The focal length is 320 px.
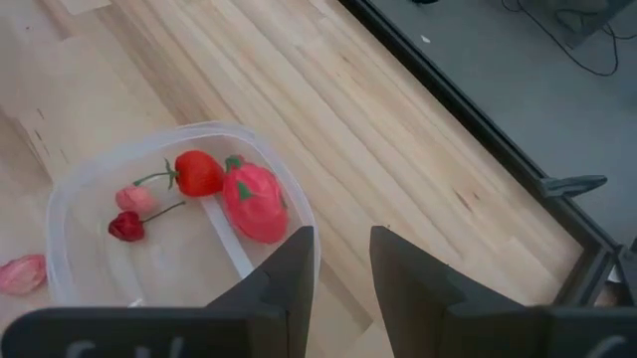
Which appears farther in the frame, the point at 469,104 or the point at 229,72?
the point at 469,104

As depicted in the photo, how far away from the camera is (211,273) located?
0.861ft

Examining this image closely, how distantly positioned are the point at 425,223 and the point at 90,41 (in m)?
0.389

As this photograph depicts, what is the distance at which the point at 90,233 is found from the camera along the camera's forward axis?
0.253m

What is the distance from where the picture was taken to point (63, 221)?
0.784 feet

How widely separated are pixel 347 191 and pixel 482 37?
6.855 feet

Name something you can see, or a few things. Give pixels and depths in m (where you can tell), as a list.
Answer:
- large red fruit (254, 202): 0.244 m
- clear tupperware (70, 214)

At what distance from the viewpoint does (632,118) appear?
199.2 centimetres

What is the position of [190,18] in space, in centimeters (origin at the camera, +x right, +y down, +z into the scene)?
(-14.4, -18.6, 36.6)

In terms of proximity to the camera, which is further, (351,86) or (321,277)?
(351,86)

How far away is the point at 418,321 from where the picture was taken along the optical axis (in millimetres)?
69

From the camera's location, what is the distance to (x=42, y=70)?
0.980ft

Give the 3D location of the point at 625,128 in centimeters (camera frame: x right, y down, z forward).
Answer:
(187.9, -31.8, 194.0)

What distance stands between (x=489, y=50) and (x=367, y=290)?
6.890 ft

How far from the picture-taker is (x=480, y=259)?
0.331 m

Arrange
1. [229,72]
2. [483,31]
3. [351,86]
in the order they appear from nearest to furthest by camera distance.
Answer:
[229,72] < [351,86] < [483,31]

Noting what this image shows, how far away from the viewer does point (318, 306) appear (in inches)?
10.72
